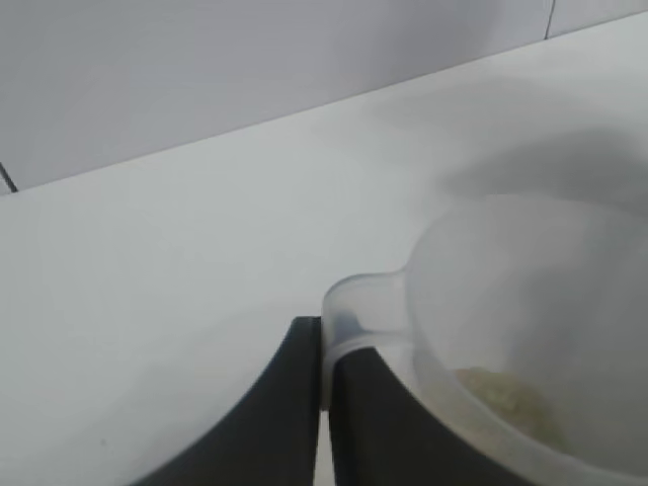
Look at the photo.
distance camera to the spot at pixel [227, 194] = 28.8 cm
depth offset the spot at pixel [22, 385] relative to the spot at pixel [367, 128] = -12.0 cm
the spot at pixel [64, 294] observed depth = 24.3 cm
